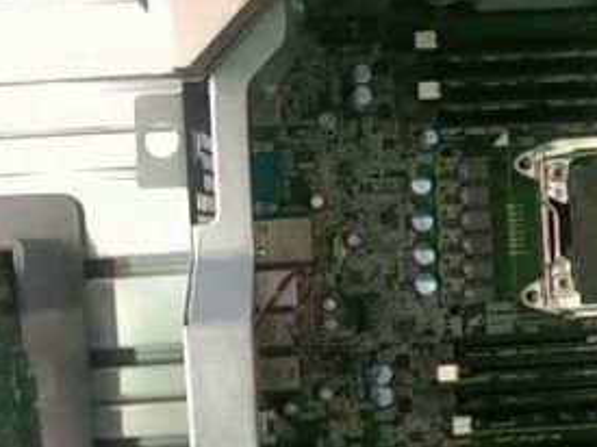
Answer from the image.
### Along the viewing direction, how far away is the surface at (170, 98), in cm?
22.9 centimetres.

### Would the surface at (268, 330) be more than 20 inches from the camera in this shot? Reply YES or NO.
NO.

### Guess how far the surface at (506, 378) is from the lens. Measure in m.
0.351 metres.

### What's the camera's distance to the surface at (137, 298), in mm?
383 millimetres.

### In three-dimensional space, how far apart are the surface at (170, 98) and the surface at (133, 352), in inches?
7.2 inches.

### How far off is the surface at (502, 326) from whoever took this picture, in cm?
35.4 centimetres.

